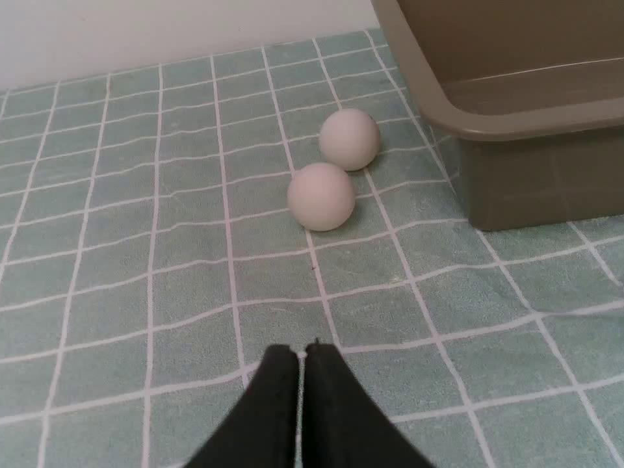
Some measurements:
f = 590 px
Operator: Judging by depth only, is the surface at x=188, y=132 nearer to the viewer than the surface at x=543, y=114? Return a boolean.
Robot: false
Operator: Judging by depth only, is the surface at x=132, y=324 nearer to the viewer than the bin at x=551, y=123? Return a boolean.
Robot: false
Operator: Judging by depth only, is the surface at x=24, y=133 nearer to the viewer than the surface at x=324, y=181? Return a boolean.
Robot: false
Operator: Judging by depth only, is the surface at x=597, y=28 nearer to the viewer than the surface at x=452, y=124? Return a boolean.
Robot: false
